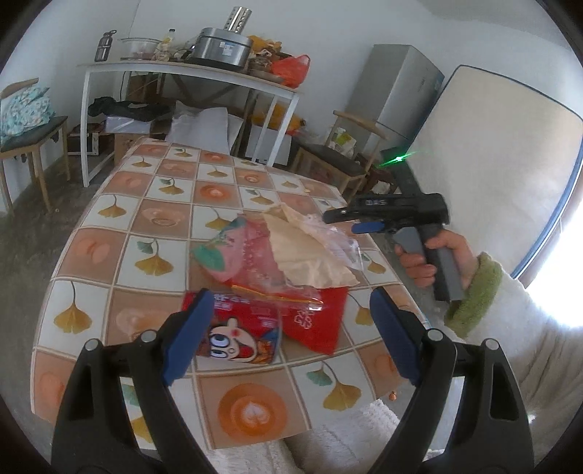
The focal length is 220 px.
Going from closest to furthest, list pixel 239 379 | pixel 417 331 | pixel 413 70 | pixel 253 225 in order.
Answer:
pixel 417 331
pixel 239 379
pixel 253 225
pixel 413 70

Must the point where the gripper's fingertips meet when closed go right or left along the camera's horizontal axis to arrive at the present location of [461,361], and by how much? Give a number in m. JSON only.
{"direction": "right", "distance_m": 0.065}

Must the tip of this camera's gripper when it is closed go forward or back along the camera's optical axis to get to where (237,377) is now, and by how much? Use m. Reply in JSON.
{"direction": "forward", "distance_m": 0.055}

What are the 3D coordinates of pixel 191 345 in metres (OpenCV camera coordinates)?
(-0.043, 0.048, 0.079)

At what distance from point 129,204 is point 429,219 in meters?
0.455

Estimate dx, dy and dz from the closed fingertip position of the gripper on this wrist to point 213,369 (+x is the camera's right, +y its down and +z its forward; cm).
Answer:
(-7.9, 10.2, 5.3)

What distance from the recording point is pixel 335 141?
83.40 inches

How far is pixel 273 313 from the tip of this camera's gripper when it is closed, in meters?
0.076

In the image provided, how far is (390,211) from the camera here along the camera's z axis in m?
0.249

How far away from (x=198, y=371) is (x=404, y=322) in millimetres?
196

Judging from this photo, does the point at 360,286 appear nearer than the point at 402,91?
Yes

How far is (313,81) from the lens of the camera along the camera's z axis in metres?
1.951

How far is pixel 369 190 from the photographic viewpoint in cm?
160.4

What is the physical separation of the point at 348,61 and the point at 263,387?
8.710ft

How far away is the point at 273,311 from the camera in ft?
0.643

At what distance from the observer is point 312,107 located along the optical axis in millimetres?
2156

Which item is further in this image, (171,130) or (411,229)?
(171,130)

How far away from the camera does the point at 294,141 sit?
6.091ft

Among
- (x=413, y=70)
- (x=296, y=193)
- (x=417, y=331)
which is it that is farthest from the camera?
(x=413, y=70)

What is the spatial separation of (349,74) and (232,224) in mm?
2458

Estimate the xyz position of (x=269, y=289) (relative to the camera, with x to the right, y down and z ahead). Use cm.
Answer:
(-2.8, 6.8, 26.0)

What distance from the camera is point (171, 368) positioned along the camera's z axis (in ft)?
0.198

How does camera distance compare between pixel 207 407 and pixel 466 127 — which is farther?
pixel 466 127

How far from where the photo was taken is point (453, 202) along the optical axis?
4.562 feet

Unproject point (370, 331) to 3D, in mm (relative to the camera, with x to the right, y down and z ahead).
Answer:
(113, 145, 292)

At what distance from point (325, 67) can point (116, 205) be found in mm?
2368

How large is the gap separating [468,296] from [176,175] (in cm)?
57.6
